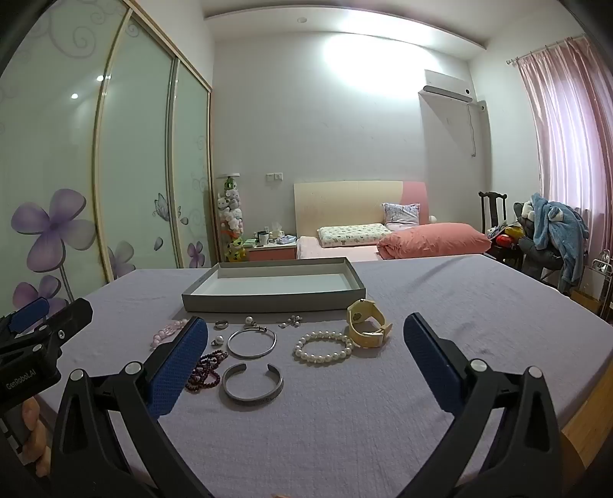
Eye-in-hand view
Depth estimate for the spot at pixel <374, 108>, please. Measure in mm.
2266 mm
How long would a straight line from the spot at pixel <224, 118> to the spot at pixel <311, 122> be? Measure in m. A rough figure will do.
0.98 m
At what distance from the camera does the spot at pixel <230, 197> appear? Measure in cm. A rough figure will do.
223 cm
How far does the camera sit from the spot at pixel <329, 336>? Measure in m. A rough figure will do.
0.31 m
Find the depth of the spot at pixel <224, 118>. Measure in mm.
2240 mm
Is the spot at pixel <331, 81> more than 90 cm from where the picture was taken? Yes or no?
Yes
